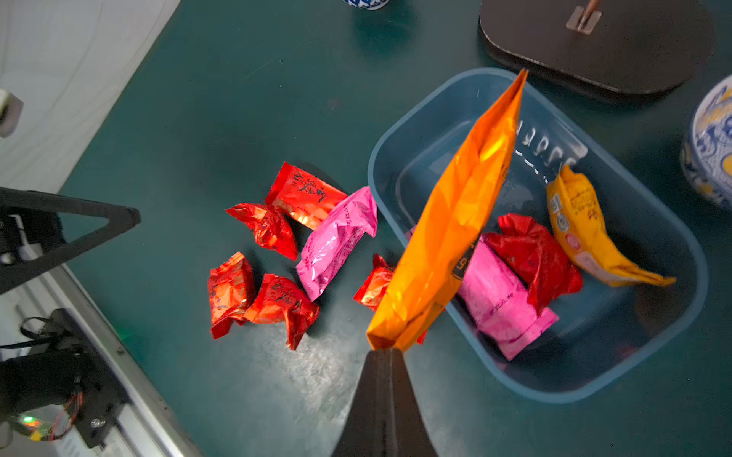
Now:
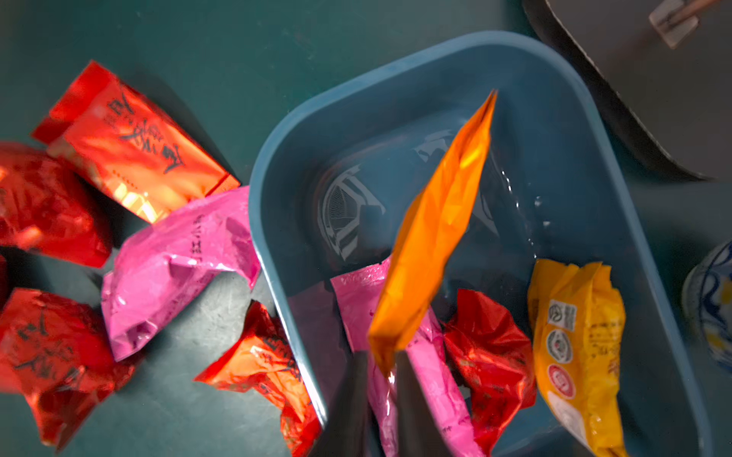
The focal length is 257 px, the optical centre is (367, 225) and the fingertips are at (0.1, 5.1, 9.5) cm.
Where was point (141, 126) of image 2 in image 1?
[307, 183]
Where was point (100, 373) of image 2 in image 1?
[307, 307]
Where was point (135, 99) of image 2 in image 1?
[302, 172]
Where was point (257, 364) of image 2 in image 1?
[384, 280]
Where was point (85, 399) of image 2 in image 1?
[302, 320]
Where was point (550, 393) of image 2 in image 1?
[574, 256]
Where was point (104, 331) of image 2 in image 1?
[303, 289]
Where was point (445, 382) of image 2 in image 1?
[500, 265]
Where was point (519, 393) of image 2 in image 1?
[539, 257]
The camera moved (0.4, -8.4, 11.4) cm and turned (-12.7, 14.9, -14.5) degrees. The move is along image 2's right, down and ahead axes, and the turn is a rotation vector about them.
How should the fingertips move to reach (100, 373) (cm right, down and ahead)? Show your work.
Same point in image 1: (307, 307)
Lens distortion: small
With the camera's turn undone = (307, 307) rotated by (12.7, -14.9, 14.5) degrees = (221, 226)
Disparity in y = 226 - 373 = -147 px
Pixels from centre = 226 - 225 = 1 px
Depth = (focal length * move down - pixels from centre * move ahead) / disparity = (257 * (-8.4) - 1 * 11.4) / (-147) = (-2158.8 - 11.4) / (-147) = -2170.2 / (-147) = 14.8 cm
Right of the camera ≈ -15.5 cm
Down from the camera ≈ 8.0 cm
Offset = (right, down, depth) - fingertips = (-15.5, 8.0, 14.8) - (0.1, 5.1, 9.5) = (-15.6, 2.9, 5.3) cm
Between the fingers? no
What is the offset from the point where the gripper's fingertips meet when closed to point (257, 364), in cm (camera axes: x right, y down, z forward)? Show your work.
Same point in image 1: (384, 280)
Lens distortion: small
With the camera's turn undone = (384, 280) rotated by (12.7, -14.9, 14.5) degrees = (310, 217)
Disparity in y = 217 - 364 = -147 px
Pixels from centre = 217 - 225 = -8 px
Depth = (focal length * move down - pixels from centre * move ahead) / disparity = (257 * (-8.4) - (-8) * 11.4) / (-147) = (-2158.8 - (-91.2)) / (-147) = -2067.6 / (-147) = 14.1 cm
Right of the camera ≈ -6.1 cm
Down from the camera ≈ 7.1 cm
Offset = (right, down, depth) - fingertips = (-6.1, 7.1, 14.1) - (0.1, 5.1, 9.5) = (-6.2, 2.0, 4.6) cm
Between the fingers? no
